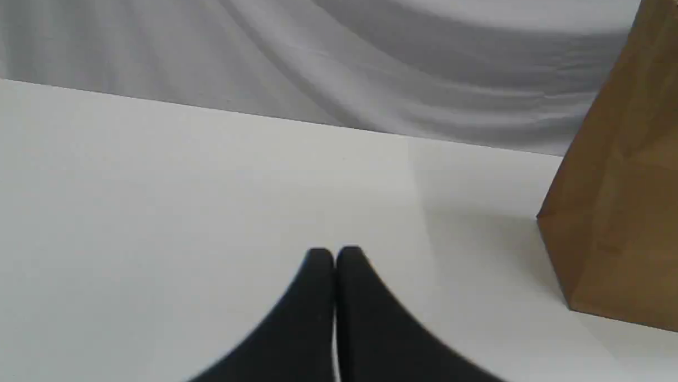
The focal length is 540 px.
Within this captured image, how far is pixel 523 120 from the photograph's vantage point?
2.220 feet

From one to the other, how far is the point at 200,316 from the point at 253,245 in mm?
66

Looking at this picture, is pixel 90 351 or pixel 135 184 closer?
pixel 90 351

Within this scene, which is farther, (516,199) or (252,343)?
(516,199)

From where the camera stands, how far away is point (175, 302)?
261 millimetres

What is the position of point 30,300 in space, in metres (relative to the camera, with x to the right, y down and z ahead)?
(-0.144, 0.051, 0.249)

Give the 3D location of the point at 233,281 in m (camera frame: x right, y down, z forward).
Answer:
(-0.056, 0.048, 0.282)

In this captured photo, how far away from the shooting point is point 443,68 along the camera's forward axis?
649 millimetres

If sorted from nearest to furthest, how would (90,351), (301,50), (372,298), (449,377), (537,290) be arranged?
(449,377) < (372,298) < (90,351) < (537,290) < (301,50)

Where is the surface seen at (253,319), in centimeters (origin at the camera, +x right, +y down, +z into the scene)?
(-4.2, 6.2, 26.0)

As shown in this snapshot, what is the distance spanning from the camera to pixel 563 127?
2.219ft

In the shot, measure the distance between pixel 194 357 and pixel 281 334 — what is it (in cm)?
17.2

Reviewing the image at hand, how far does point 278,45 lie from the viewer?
25.58 inches

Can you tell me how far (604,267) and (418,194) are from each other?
143mm

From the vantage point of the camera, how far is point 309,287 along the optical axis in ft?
0.311

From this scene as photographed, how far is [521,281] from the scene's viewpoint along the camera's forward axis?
12.90 inches

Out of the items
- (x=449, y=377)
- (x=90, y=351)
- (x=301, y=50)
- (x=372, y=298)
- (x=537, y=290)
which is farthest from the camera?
(x=301, y=50)

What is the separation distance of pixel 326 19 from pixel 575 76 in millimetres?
302

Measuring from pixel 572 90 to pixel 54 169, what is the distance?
0.567 meters

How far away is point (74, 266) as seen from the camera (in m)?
0.273

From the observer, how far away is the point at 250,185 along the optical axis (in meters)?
0.375

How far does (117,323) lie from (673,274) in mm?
282

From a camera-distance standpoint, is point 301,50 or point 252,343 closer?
point 252,343
